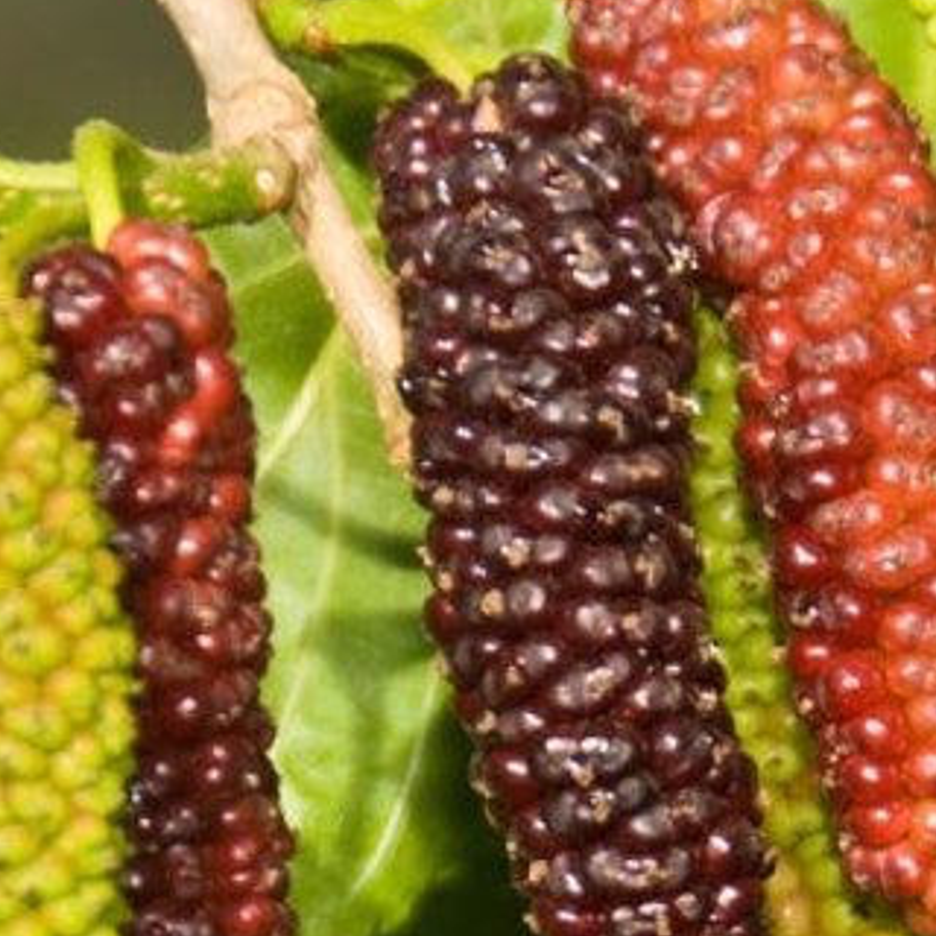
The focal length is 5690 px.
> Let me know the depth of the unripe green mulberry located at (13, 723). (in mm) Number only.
329
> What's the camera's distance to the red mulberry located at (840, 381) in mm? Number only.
343
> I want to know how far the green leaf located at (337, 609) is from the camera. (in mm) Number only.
417
